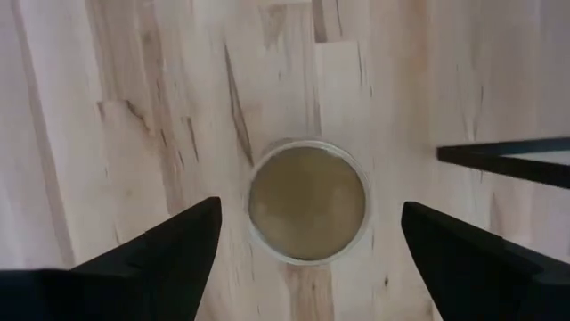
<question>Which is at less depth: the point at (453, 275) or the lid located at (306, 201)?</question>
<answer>The point at (453, 275)</answer>
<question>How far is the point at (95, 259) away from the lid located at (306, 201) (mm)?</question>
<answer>Roughly 86 mm</answer>
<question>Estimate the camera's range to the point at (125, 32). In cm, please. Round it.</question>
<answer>Roughly 22 cm</answer>
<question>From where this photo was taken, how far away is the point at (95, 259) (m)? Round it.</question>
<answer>Roughly 0.06 m</answer>
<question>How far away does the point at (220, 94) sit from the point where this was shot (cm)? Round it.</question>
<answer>Roughly 23 cm</answer>
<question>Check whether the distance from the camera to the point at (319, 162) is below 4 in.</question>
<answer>No</answer>
